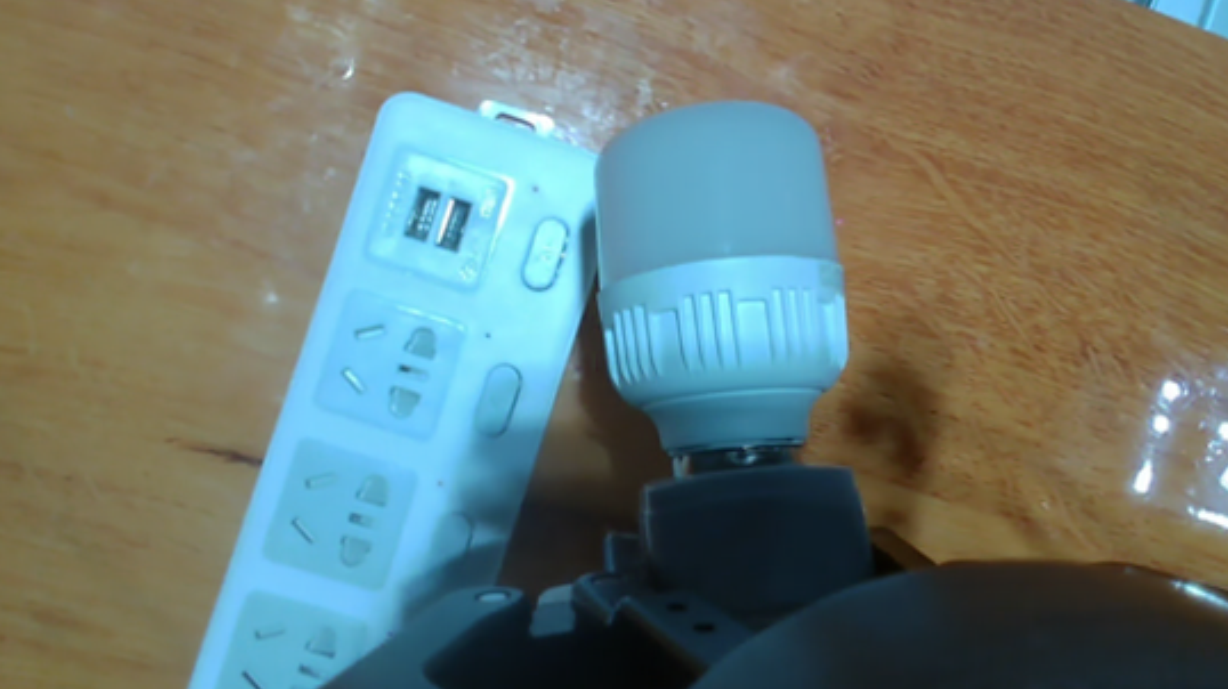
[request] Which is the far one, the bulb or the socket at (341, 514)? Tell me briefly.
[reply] The socket sits farther back.
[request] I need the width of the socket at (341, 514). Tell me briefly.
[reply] It's about 3.3 cm across.
